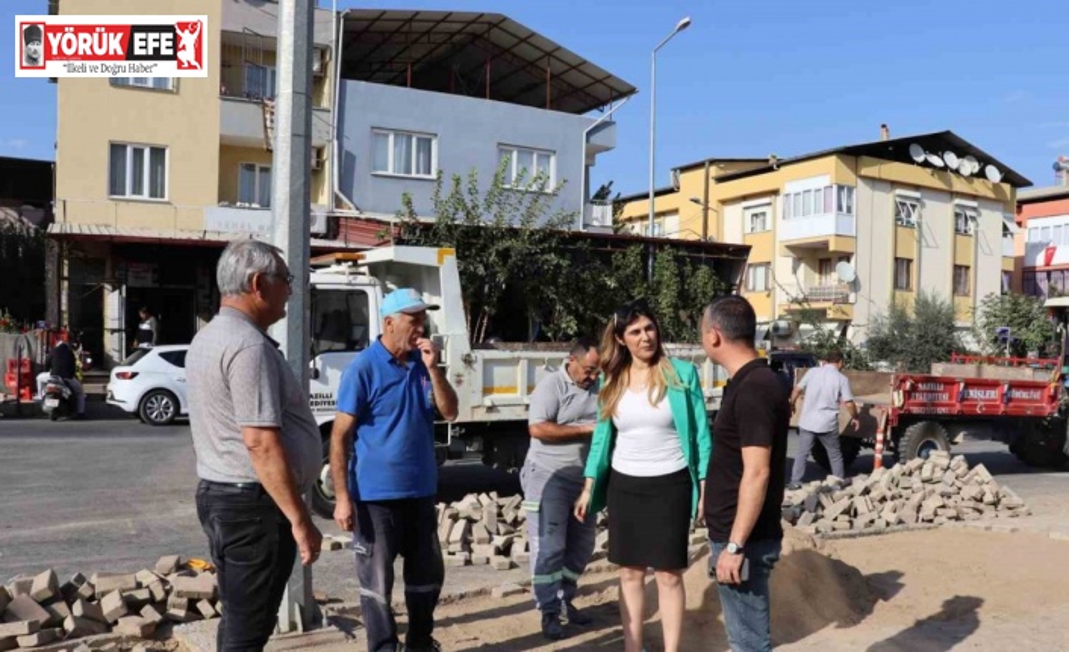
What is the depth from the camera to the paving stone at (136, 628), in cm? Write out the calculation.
Opposite edges: (113, 627), (154, 630)
Physical span across the view ≈ 22.4 cm
Apparent span = √((154 − 113)² + (630 − 627)²) = 41 px
Focal length ≈ 990 px
Distance = focal length × physical span ÷ apparent span = 990 × 22.4 ÷ 41 = 540.9 cm
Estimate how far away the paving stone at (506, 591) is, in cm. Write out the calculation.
Opposite edges: (490, 595), (524, 587)
Physical span across the view ≈ 23.1 cm
Apparent span = √((524 − 490)² + (595 − 587)²) = 35 px
Distance = focal length × physical span ÷ apparent span = 990 × 23.1 ÷ 35 = 653.4 cm
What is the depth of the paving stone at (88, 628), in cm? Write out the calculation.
Opposite edges: (64, 629), (106, 624)
Physical span across the view ≈ 22.6 cm
Apparent span = √((106 − 64)² + (629 − 624)²) = 42 px
Distance = focal length × physical span ÷ apparent span = 990 × 22.6 ÷ 42 = 532.7 cm
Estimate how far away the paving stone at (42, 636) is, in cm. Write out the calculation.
Opposite edges: (17, 643), (62, 632)
Physical span across the view ≈ 24.1 cm
Apparent span = √((62 − 17)² + (643 − 632)²) = 46 px
Distance = focal length × physical span ÷ apparent span = 990 × 24.1 ÷ 46 = 518.7 cm
